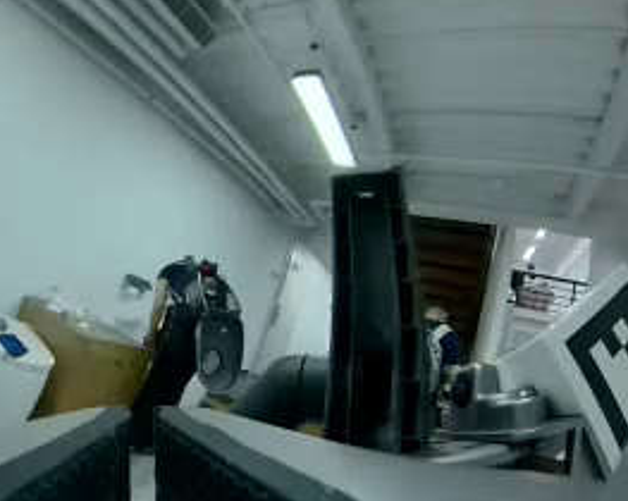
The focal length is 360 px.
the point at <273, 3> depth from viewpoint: 2.0 meters
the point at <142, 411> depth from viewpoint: 1.9 meters
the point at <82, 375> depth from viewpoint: 1.6 meters
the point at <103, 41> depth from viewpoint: 2.0 meters
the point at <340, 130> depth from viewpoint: 2.7 meters
